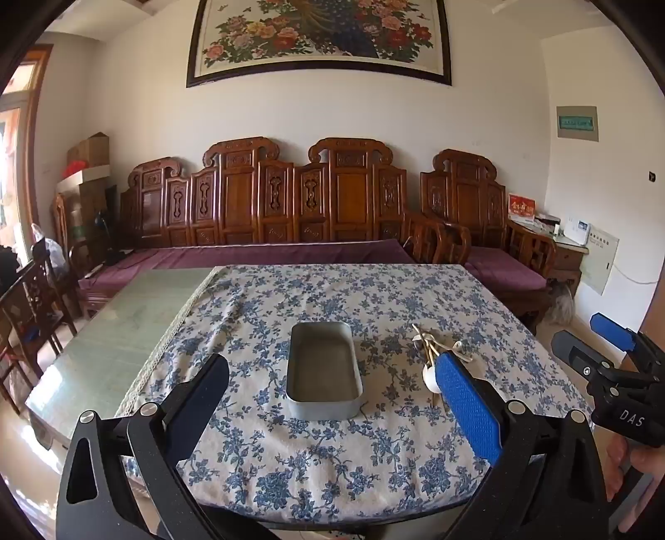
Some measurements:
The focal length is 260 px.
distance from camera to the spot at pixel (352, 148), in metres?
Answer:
About 1.42 m.
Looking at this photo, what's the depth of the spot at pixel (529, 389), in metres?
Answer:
About 0.39 m.
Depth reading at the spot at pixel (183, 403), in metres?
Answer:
About 0.07 m.
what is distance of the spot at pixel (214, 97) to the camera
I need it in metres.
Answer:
About 1.25 m.
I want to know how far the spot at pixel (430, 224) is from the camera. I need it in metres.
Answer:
About 1.11 m.
